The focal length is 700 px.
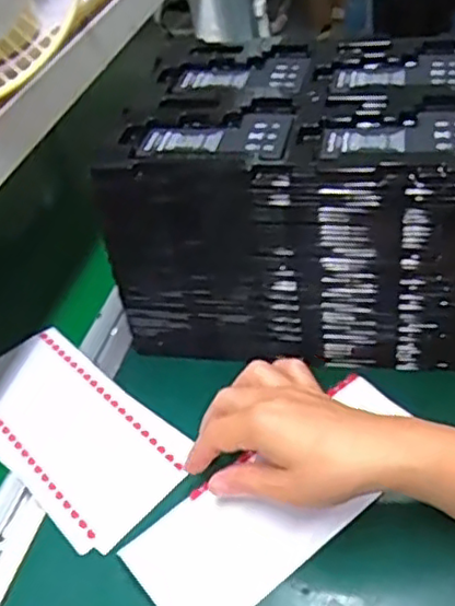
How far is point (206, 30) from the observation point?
919 millimetres

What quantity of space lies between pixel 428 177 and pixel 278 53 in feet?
0.758

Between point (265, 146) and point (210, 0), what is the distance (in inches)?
19.23

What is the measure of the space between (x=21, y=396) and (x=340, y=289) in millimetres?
270

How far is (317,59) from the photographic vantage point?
0.575m

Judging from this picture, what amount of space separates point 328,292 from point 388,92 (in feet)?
0.514

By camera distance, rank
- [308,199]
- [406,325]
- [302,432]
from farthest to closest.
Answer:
1. [406,325]
2. [308,199]
3. [302,432]

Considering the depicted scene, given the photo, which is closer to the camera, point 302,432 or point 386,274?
point 302,432

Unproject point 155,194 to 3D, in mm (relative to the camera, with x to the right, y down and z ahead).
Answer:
(-49, -75, 488)

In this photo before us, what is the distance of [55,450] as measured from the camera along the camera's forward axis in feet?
1.742

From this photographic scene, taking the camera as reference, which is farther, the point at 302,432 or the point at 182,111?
the point at 182,111

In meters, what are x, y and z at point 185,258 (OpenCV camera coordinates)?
(-0.030, -0.033, 0.522)

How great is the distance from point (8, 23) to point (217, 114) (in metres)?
0.150

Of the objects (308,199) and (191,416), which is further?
(191,416)

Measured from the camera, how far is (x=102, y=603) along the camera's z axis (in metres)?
0.436

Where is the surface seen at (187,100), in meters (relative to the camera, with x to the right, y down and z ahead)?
(-0.030, -0.157, 0.545)

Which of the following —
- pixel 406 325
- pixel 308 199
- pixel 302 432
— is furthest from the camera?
pixel 406 325

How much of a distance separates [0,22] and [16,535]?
1.116ft

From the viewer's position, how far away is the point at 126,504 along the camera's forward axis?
0.486m

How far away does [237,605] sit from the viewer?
425 mm

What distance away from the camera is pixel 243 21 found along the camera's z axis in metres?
0.907

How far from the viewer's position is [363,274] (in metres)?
0.493

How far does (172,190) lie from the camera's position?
484 mm
